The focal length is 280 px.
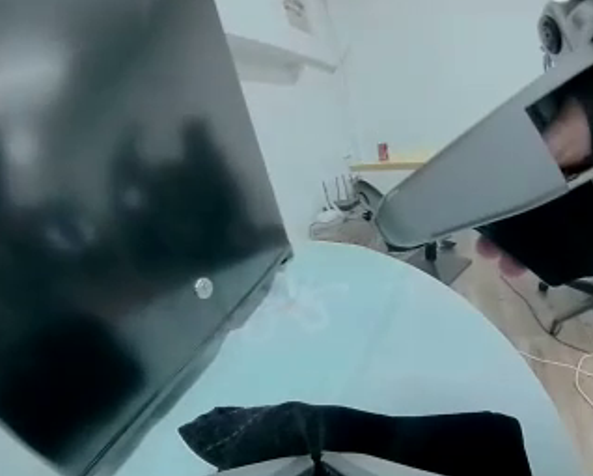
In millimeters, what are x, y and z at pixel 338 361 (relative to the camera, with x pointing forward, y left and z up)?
(236, -38, -111)

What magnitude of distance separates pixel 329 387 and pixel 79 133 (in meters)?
0.284

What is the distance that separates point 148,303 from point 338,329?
0.607 ft

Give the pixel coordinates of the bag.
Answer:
(366,437)

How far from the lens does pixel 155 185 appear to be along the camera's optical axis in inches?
9.71

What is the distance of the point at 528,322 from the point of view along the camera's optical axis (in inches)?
41.78

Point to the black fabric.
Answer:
(446, 443)

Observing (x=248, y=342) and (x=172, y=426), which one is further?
(x=248, y=342)

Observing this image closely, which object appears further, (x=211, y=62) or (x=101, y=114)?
(x=211, y=62)

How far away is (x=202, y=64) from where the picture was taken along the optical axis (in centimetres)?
30.6

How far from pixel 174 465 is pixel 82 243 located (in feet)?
0.618

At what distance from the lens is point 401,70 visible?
2.315 m

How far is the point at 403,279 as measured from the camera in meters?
0.337

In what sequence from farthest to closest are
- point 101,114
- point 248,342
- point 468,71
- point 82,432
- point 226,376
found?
point 468,71, point 248,342, point 226,376, point 101,114, point 82,432

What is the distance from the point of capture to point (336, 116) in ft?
8.266

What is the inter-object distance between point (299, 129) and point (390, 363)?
77.34 inches

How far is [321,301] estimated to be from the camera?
33.3 centimetres

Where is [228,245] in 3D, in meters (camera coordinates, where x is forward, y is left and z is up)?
(0.321, 0.077, -0.007)

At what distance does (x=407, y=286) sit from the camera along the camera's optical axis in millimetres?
321
